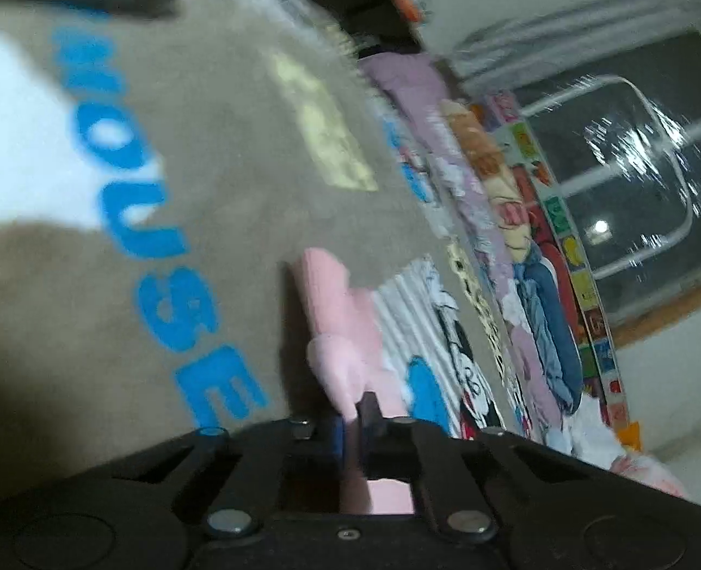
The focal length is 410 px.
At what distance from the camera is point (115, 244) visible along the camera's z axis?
10.2cm

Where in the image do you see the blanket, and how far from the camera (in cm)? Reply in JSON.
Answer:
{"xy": [211, 174], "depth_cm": 15.9}

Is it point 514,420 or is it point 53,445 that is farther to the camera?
point 514,420

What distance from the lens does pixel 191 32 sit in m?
0.190

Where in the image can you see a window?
(636,174)

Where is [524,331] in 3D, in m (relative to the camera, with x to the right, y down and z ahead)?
(0.558, 0.145, 1.211)

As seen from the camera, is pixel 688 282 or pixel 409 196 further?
pixel 688 282

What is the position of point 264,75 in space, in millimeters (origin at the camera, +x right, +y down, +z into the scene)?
(-62, -153, 263)

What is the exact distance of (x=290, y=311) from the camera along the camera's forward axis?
0.170 metres

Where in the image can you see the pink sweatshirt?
(342, 338)

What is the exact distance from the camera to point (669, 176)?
1360mm

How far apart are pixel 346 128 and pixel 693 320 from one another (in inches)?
77.53

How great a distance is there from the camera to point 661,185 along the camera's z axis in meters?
1.383

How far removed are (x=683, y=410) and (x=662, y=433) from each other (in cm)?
16.6

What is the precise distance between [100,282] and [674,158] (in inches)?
80.95

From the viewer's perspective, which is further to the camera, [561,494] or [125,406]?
[125,406]

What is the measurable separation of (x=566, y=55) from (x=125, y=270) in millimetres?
1834

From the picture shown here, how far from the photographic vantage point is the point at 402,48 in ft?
4.946

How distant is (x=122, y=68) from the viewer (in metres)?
0.128

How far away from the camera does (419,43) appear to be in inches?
59.21
